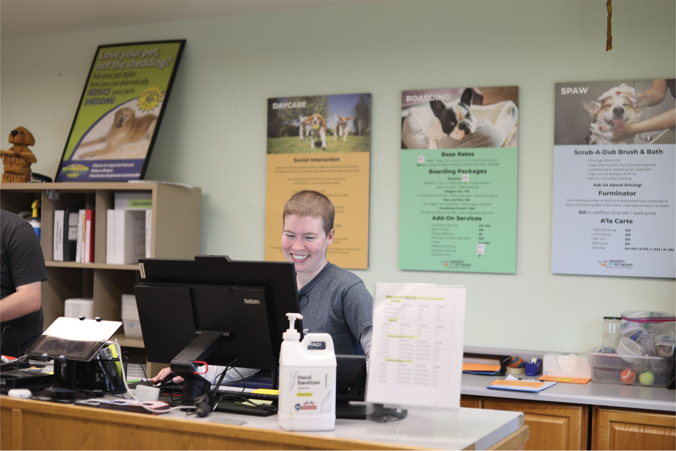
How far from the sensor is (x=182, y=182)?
3578 mm

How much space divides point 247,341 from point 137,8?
2489 mm

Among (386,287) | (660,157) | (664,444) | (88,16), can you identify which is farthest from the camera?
(88,16)

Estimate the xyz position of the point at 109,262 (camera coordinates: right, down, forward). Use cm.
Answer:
(-117, 19, 327)

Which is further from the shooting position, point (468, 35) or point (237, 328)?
point (468, 35)

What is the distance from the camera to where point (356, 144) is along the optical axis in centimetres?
322

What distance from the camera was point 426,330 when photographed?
133 centimetres

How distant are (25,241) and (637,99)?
258cm

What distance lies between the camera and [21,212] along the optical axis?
3584 mm

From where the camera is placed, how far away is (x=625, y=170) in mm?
2816

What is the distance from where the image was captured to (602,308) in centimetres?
284

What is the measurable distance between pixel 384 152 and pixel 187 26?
1357mm

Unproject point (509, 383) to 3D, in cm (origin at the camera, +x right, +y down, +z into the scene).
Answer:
(68, 63, 253)

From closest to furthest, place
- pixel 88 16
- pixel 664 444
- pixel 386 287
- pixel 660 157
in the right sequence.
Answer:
pixel 386 287
pixel 664 444
pixel 660 157
pixel 88 16

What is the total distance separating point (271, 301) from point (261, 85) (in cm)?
212

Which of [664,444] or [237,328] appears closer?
[237,328]

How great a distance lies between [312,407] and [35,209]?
8.84ft

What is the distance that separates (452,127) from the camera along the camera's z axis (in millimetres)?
3070

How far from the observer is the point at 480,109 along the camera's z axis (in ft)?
9.94

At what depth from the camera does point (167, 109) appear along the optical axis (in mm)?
3604

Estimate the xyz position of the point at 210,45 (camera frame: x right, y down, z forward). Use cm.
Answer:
(-70, -99, 352)

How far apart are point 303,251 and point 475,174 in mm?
1408
